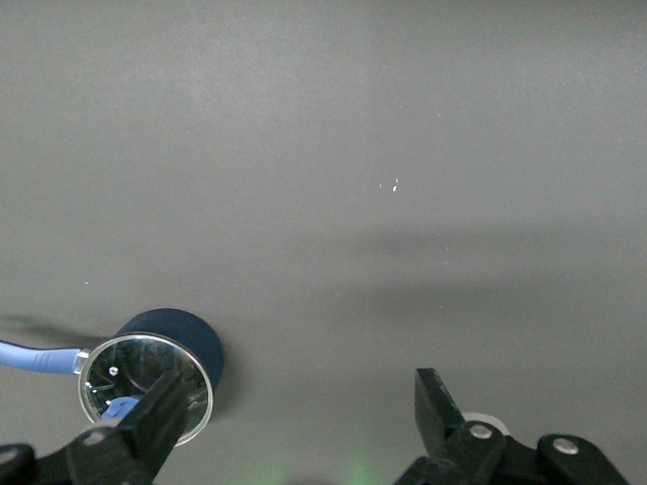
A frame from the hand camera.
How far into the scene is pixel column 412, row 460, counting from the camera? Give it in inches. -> Its depth is about 24.9 in.
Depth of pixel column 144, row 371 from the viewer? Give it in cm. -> Maybe 51.7 cm.
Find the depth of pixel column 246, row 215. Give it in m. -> It's about 0.522 m away.
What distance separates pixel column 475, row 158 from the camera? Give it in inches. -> Depth: 19.7 in.
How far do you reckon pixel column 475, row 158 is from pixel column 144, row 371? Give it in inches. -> Around 20.3 in, point to point.
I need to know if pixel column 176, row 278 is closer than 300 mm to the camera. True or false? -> false
